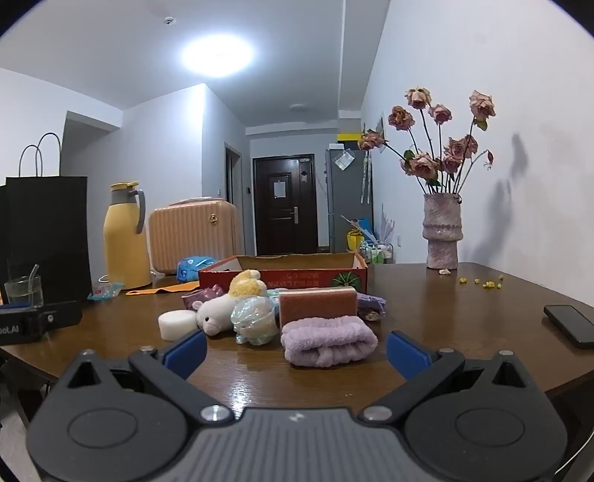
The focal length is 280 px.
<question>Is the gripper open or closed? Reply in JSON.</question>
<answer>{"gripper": "open"}</answer>
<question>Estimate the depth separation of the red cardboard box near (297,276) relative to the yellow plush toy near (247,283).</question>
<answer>0.101 meters</answer>
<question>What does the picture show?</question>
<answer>A gripper with blue-padded jaws faces a brown table holding a folded purple towel, plush toys, a box and a vase of flowers, with a dark door in the background.</answer>
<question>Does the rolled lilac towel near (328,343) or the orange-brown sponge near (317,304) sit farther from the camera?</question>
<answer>the orange-brown sponge</answer>
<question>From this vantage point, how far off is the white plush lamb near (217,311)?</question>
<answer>0.381 meters</answer>
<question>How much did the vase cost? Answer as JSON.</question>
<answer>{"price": null, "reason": "The photo can't show what the vase cost."}</answer>
